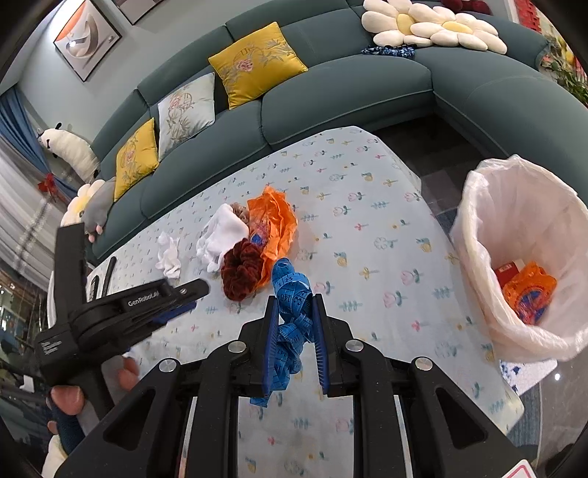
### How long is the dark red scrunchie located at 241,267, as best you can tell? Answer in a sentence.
I'd put the dark red scrunchie located at 241,267 at 7.8 centimetres.

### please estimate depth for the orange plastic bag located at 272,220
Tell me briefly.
About 29.7 centimetres from the camera.

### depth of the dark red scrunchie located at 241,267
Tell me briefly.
About 26.8 centimetres from the camera.

